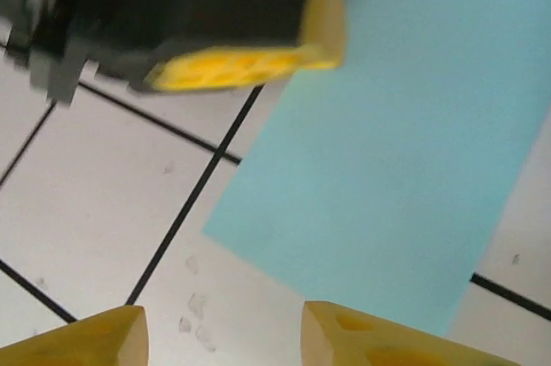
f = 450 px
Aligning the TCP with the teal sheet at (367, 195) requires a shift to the right.
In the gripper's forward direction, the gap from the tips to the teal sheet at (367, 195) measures 0.095 m.
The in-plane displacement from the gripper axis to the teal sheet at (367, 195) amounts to 0.062 m right and 0.024 m down.
